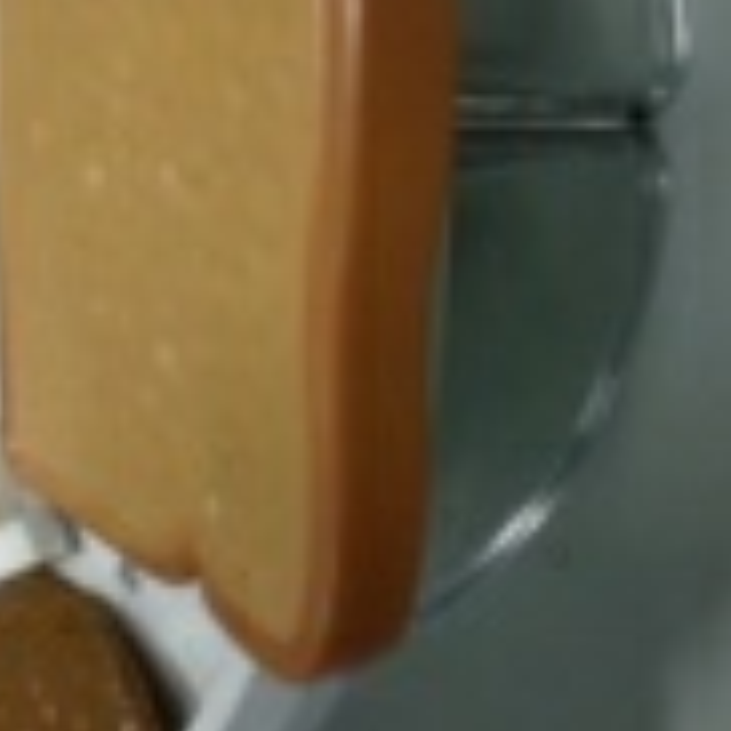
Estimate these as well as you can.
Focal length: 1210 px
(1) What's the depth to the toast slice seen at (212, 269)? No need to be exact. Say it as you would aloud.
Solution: Thirteen centimetres
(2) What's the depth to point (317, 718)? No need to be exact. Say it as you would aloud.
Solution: Seventeen centimetres
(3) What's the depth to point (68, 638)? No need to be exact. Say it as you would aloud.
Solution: Nineteen centimetres
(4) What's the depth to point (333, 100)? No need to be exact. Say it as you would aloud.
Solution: Eleven centimetres
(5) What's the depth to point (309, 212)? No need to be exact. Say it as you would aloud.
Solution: Twelve centimetres
